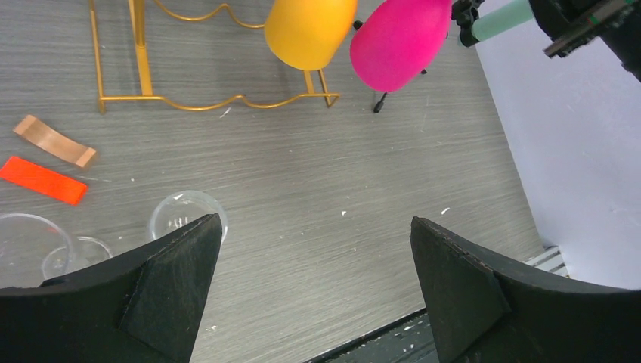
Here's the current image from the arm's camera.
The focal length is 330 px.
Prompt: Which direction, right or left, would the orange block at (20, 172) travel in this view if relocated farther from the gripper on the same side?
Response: left

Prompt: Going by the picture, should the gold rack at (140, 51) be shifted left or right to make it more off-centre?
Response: left

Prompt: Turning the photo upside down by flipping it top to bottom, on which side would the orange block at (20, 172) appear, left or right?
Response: left

